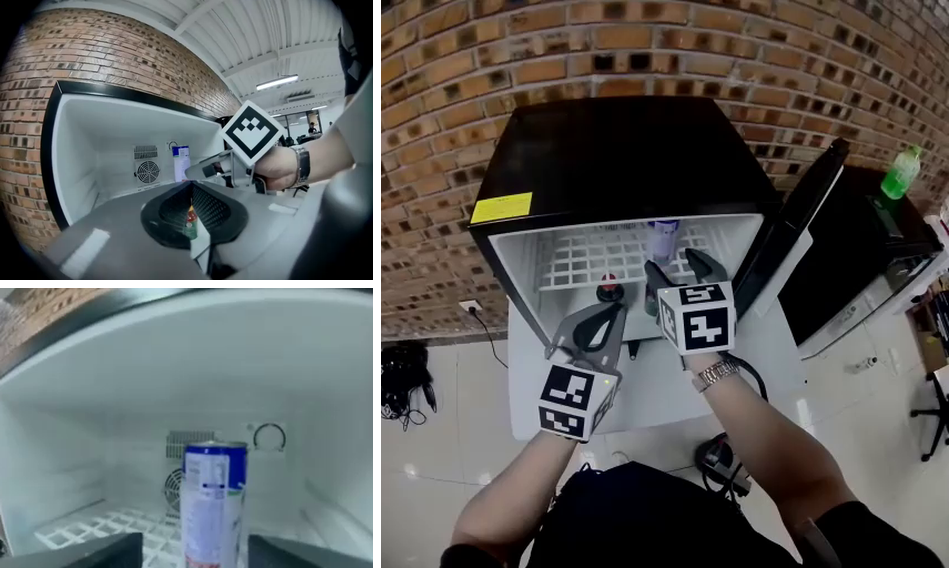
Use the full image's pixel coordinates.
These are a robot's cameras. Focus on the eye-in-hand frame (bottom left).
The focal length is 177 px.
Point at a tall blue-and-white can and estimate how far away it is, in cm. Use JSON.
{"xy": [212, 516], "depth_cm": 12.1}
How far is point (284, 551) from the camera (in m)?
0.061
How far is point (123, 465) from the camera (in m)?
0.327
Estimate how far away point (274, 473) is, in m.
0.243
